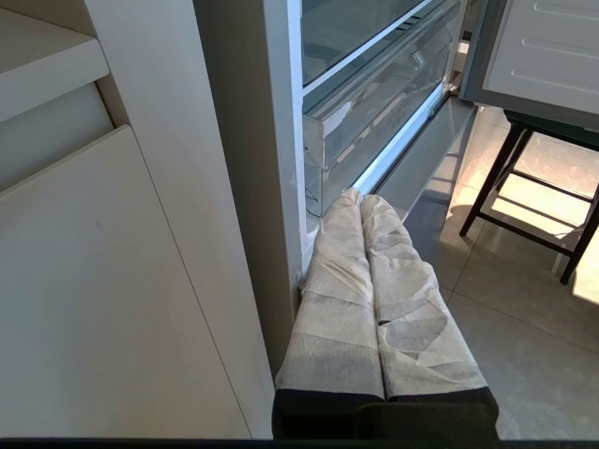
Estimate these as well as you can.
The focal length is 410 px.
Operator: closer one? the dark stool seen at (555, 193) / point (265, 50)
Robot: point (265, 50)
